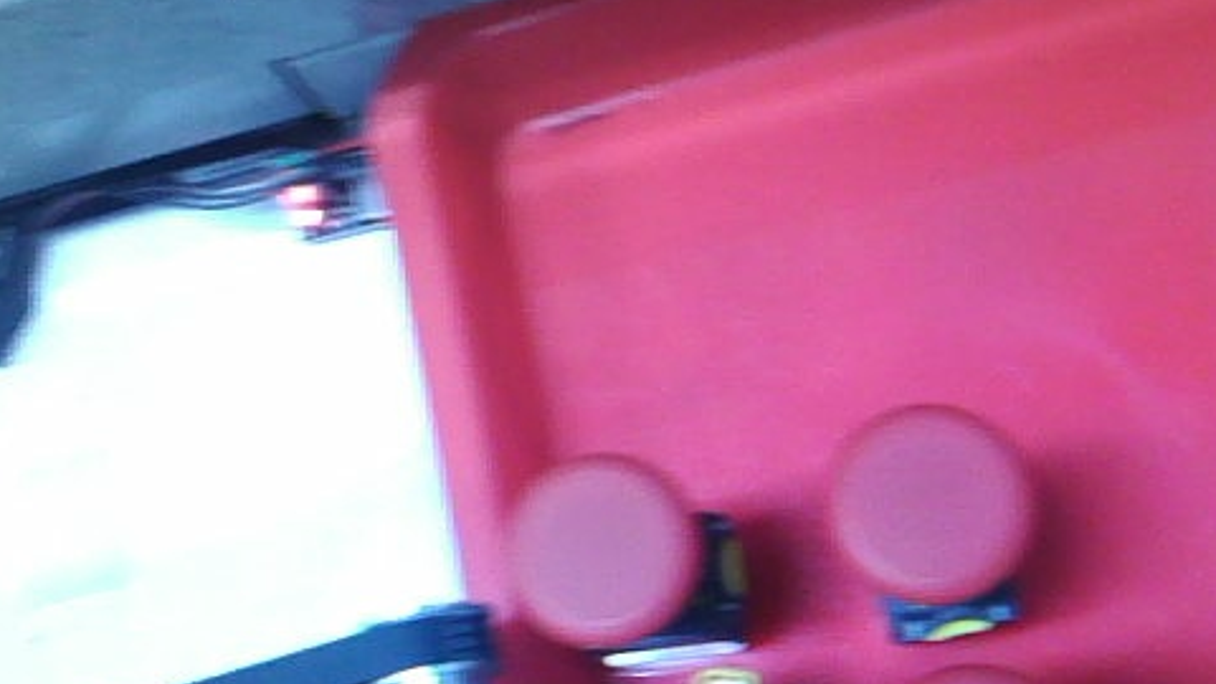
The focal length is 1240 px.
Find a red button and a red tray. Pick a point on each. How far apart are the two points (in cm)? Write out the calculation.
Red button: pixel (933, 487), depth ~ 23.0 cm
Red tray: pixel (1164, 206), depth ~ 31.2 cm
Difference across the image ~ 10.1 cm
Depth difference = 31.2 - 23.0 = 8.2 cm
Straight-line distance = sqrt(difference across the image**2 + depth difference**2) = sqrt(10.1**2 + 8.2**2) = 13.0 cm
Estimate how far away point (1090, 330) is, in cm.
30.9
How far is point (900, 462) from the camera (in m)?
0.233
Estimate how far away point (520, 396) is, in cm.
32.0
